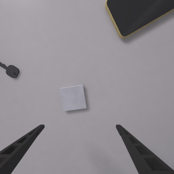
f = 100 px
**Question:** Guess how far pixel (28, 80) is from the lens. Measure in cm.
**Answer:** 20.0 cm.

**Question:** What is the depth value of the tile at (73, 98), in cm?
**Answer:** 19.7 cm.

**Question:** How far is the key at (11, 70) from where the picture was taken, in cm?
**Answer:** 19.5 cm.

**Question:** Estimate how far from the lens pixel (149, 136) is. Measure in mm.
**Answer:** 214 mm.

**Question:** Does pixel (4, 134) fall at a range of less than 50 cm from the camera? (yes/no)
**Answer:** Yes.

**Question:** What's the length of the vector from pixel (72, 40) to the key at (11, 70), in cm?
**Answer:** 13.2 cm.

